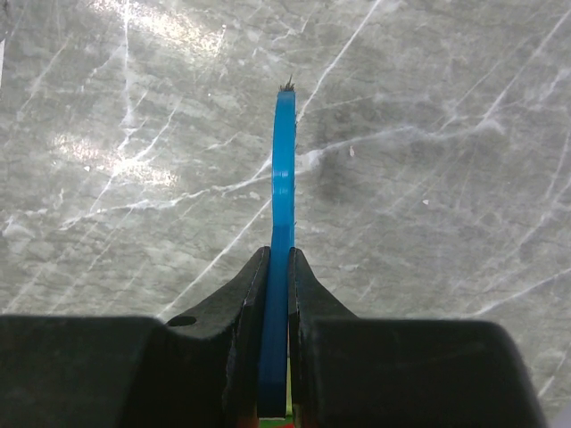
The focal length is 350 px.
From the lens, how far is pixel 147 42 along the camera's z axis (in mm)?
242

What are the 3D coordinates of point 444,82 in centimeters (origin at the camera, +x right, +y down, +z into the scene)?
(11.3, -9.6, 25.7)

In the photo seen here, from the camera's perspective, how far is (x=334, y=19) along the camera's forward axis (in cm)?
24.0

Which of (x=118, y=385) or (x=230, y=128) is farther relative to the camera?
(x=230, y=128)

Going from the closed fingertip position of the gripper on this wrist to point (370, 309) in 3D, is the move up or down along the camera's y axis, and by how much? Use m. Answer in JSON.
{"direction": "down", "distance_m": 0.073}

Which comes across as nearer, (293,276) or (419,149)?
(293,276)

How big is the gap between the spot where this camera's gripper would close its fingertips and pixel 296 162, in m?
0.139

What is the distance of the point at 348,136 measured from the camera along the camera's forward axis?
270mm

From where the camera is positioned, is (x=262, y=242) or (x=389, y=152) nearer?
(x=389, y=152)

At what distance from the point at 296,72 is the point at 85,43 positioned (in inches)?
5.84

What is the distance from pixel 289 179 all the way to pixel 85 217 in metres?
0.230

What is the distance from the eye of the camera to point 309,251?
304 millimetres

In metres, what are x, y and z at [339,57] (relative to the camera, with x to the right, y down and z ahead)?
(0.034, -0.110, 0.249)

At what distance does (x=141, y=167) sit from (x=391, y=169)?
0.197 metres

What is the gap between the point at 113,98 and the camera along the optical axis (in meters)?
0.255

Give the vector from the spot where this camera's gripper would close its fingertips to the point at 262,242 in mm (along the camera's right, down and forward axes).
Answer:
(-20, 8, 151)

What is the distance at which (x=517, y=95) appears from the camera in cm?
26.2

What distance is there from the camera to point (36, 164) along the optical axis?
270 millimetres

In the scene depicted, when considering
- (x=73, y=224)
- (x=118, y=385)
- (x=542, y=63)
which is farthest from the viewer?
(x=73, y=224)

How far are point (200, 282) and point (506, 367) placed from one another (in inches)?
11.83

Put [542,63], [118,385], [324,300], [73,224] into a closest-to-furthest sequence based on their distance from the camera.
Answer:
[118,385], [324,300], [542,63], [73,224]

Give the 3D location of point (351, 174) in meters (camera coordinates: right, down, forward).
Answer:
(0.047, -0.030, 0.281)

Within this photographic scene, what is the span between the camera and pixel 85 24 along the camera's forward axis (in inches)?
9.33

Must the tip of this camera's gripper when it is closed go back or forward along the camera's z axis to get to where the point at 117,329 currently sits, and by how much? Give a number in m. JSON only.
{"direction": "back", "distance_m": 0.114}

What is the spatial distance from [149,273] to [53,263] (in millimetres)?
82

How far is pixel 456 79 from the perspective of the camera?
0.257m

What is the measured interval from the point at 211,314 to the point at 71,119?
249mm
